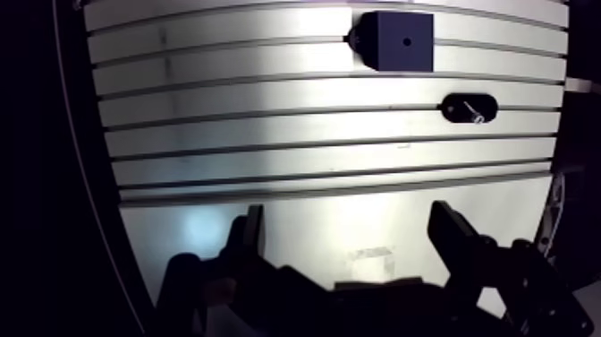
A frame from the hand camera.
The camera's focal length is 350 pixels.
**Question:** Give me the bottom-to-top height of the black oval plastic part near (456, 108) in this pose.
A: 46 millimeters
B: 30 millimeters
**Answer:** A

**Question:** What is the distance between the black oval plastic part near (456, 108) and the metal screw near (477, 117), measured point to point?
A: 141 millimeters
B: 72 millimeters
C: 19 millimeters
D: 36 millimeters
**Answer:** D

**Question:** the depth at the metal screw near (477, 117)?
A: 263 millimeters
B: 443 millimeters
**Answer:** B

